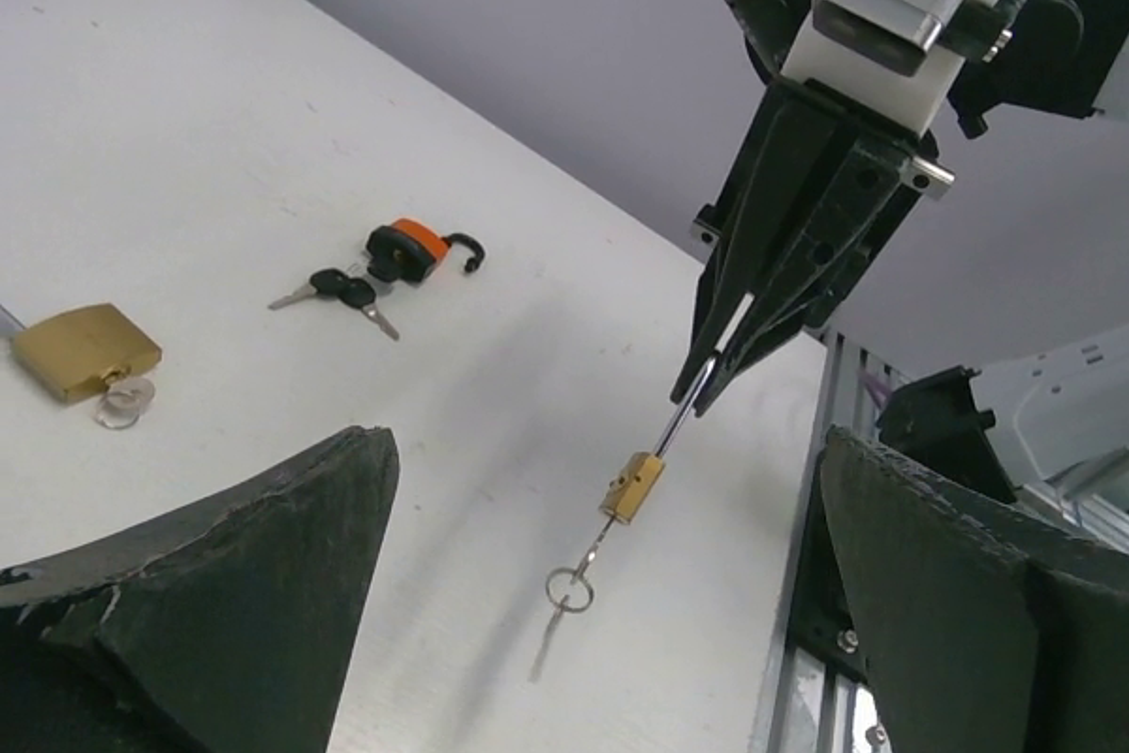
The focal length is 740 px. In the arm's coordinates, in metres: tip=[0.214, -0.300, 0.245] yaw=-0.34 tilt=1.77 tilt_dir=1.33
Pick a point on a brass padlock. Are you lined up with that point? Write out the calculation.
Brass padlock: at (89, 347)
Spot straight below the gripper: below the picture
Error right in the picture ~ -0.177 m
Error up in the picture ~ 0.165 m
Picture right, in the arm's axes = (cos(yaw), sin(yaw)) = (cos(-0.34), sin(-0.34)) = (0.943, -0.333)
Picture up, in the arm's axes = (-sin(yaw), cos(yaw)) = (0.333, 0.943)
Move = error right * picture right + error up * picture up = -0.177 * (0.943, -0.333) + 0.165 * (0.333, 0.943) = (-0.112, 0.215) m
Target = tip + move = (0.214, -0.300) + (-0.112, 0.215) = (0.102, -0.085) m
Length of the move = sqrt((-0.112)**2 + 0.215**2) = 0.242 m
Lined up (within 0.02 m)? 0.242 >= 0.02, so no
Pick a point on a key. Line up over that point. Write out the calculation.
Key: at (358, 294)
Spot straight below the gripper: below the picture
Error right in the picture ~ -0.079 m
Error up in the picture ~ 0.286 m
Picture right, in the arm's axes = (cos(yaw), sin(yaw)) = (cos(-0.34), sin(-0.34)) = (0.943, -0.333)
Picture up, in the arm's axes = (-sin(yaw), cos(yaw)) = (0.333, 0.943)
Move = error right * picture right + error up * picture up = -0.079 * (0.943, -0.333) + 0.286 * (0.333, 0.943) = (0.021, 0.296) m
Target = tip + move = (0.214, -0.300) + (0.021, 0.296) = (0.235, -0.004) m
Length of the move = sqrt(0.021**2 + 0.296**2) = 0.297 m
Lined up before the move (within 0.02 m)? 0.297 >= 0.02, so no
